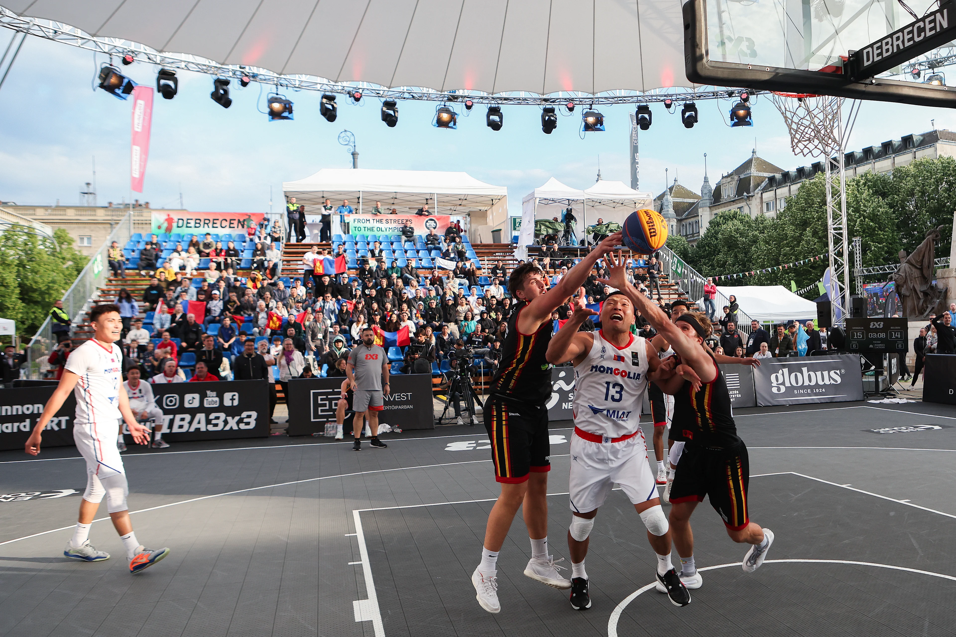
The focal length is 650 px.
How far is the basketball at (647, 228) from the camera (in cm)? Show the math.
Opposite edges: (621, 232), (668, 232)
Actual size ≈ 27.4 cm
Size in the image = 668 − 621 = 47 px
Distance from the camera = focal length × actual size ÷ size in the image = 650 × 27.4 ÷ 47 = 378.9 cm
